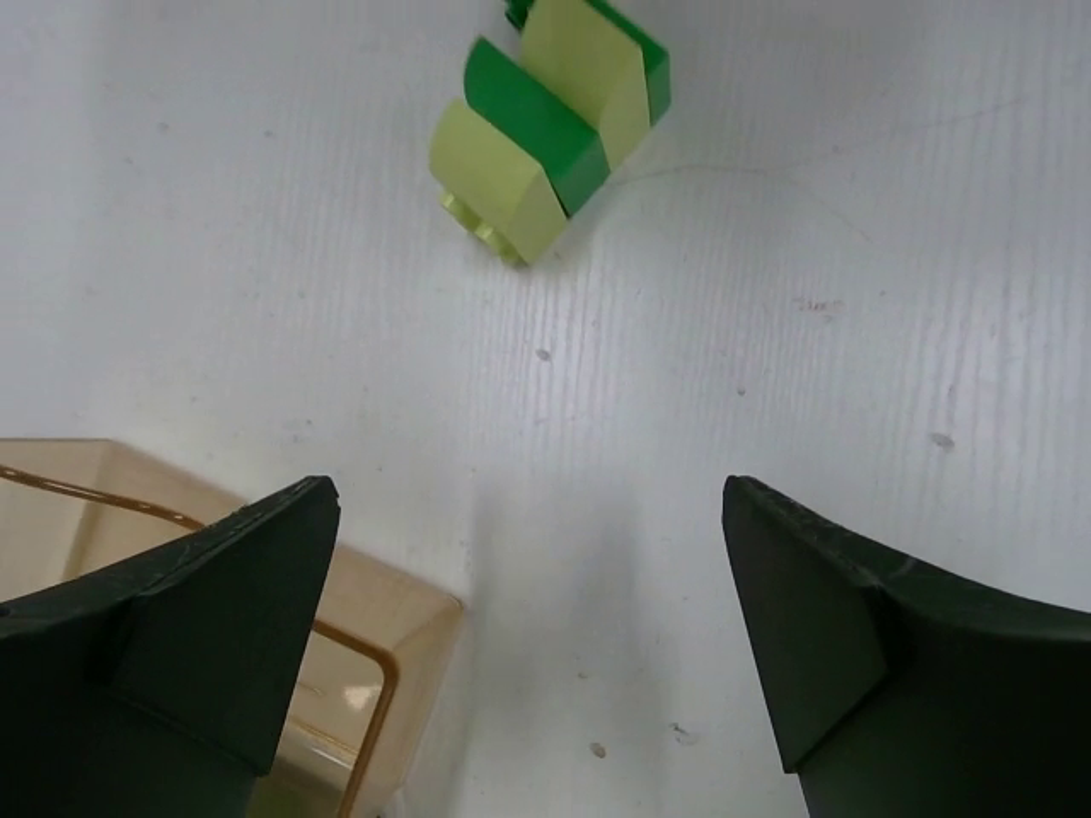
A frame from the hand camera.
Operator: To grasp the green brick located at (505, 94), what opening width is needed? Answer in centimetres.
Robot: 1.7
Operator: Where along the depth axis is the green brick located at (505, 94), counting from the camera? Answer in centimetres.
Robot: 18.4
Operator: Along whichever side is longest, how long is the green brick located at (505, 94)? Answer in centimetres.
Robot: 5.2
